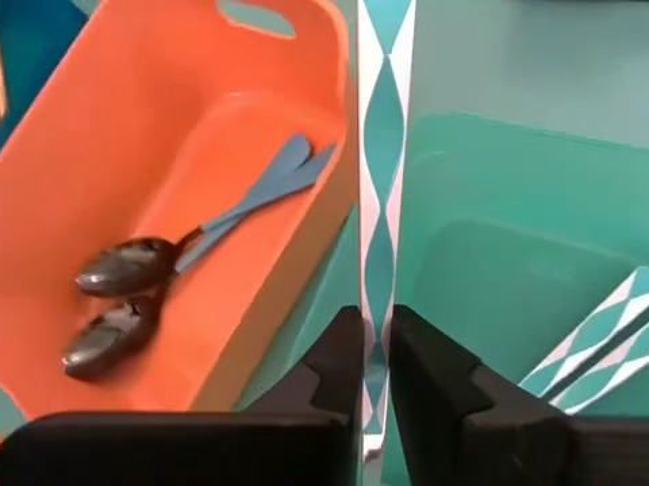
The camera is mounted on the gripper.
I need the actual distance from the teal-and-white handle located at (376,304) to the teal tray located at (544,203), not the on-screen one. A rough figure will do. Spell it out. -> Thirteen centimetres.
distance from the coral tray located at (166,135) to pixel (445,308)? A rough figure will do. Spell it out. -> Eighteen centimetres.
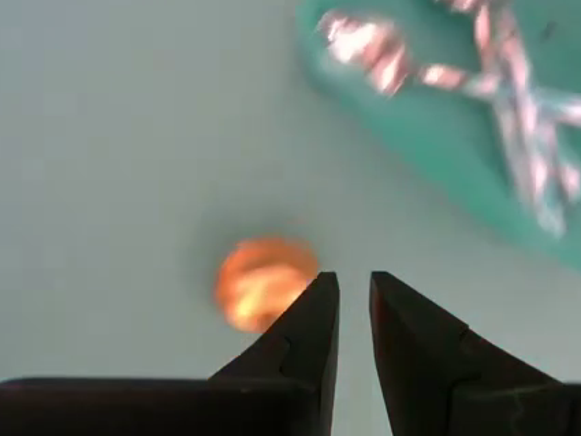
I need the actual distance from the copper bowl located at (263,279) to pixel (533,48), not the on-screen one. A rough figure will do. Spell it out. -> Twenty centimetres.
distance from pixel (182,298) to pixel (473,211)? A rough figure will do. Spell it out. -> Seventeen centimetres.
